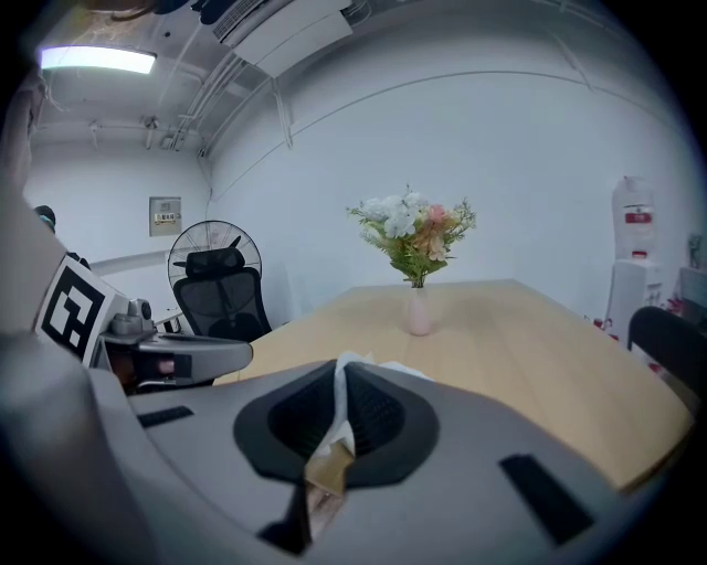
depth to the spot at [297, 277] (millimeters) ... 1396
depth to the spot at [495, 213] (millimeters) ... 676
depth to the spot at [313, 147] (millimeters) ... 1094
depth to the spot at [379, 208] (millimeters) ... 306
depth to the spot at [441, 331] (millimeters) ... 392
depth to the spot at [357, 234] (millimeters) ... 1074
